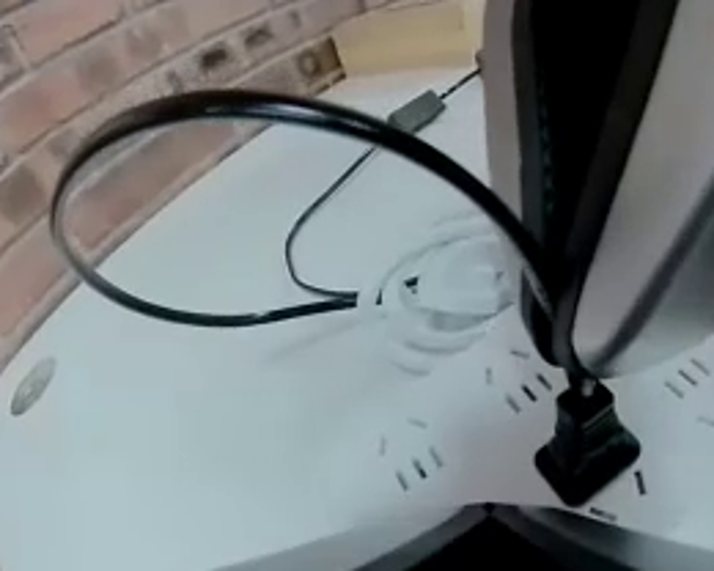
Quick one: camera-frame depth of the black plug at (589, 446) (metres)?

0.08m

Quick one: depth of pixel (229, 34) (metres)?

0.50m

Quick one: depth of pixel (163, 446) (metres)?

0.21m

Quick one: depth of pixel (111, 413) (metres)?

0.25m

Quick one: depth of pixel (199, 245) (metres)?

0.37m

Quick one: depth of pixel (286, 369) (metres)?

0.22m

